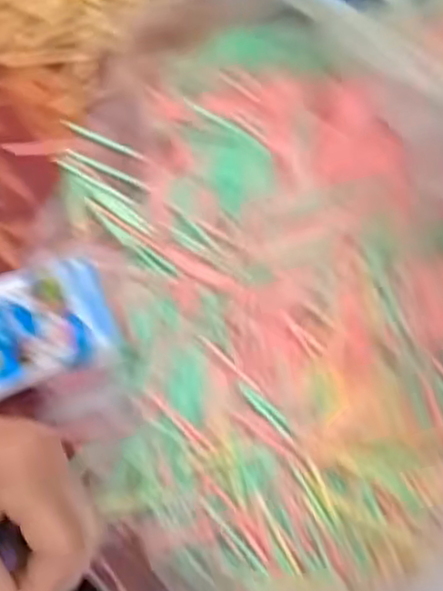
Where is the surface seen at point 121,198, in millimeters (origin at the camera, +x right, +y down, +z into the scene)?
(-74, -71, 531)

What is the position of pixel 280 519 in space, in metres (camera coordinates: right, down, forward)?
(0.036, 0.138, 0.428)

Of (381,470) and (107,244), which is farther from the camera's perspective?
(107,244)

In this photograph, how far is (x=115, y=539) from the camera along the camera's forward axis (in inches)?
17.32

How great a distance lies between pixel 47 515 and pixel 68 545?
0.049 feet

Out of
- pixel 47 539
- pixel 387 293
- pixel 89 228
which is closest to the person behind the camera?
pixel 47 539

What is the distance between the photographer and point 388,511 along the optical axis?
0.42 meters

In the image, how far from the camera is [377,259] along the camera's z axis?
0.48 metres

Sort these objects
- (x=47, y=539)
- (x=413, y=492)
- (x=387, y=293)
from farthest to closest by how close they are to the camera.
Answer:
1. (x=387, y=293)
2. (x=413, y=492)
3. (x=47, y=539)

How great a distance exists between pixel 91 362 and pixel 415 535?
229 mm

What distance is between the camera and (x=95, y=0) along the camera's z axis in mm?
597

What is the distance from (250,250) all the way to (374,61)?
5.81 inches

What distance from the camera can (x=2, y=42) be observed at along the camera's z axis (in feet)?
1.92

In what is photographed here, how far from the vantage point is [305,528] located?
0.42m

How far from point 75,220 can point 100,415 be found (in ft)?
0.51

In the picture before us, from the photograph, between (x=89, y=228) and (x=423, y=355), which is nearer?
(x=423, y=355)

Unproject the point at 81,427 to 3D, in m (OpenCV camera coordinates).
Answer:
(-0.090, 0.085, 0.450)

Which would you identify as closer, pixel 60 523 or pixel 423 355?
pixel 60 523

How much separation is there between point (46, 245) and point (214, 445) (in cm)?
19.4

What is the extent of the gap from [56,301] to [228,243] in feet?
0.41

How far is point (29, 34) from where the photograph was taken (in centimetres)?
58.7

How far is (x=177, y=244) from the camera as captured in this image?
511 mm

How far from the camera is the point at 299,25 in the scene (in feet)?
1.84
